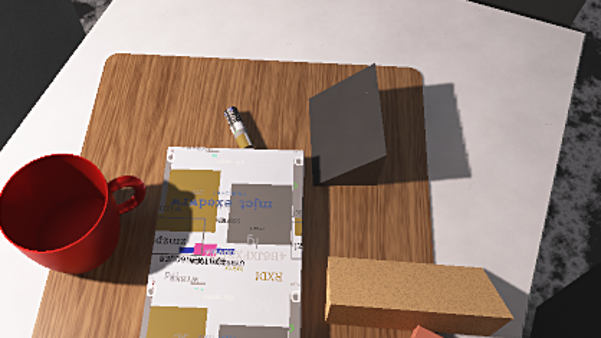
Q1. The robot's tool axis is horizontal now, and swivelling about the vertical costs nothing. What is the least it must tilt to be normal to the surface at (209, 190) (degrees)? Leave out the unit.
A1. 90

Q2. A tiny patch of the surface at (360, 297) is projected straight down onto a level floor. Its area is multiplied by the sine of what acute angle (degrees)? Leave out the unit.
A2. 46

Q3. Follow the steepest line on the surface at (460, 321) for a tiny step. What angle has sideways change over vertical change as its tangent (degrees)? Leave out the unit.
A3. 1

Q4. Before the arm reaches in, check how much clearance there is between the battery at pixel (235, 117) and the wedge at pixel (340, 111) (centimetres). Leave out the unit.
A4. 5.6

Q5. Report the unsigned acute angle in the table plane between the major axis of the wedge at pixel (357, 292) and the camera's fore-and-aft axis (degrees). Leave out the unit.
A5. 90

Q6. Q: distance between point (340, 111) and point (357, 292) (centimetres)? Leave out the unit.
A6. 18.7

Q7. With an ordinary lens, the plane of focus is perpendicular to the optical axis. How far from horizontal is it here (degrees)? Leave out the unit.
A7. 29

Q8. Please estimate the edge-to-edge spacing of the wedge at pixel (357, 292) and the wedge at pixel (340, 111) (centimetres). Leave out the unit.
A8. 7.1

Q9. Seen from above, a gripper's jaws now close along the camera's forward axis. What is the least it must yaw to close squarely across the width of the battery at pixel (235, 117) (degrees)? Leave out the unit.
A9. 66

